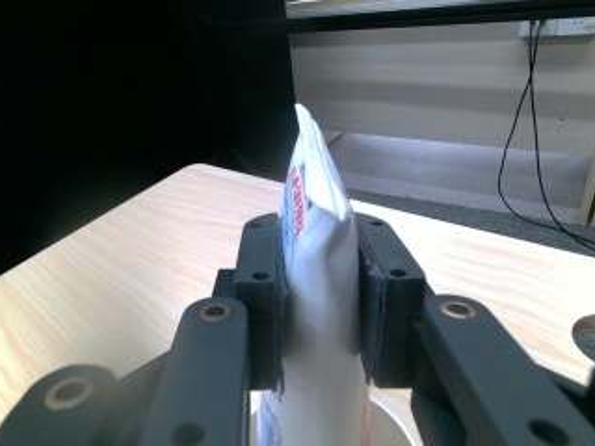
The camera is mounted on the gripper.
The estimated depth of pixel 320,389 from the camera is 8 centimeters.
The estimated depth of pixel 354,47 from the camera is 142 centimeters.
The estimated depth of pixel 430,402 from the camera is 7 centimeters.
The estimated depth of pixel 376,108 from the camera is 151 centimeters.
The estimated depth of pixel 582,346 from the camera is 30 centimeters.
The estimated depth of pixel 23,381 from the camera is 32 centimeters.
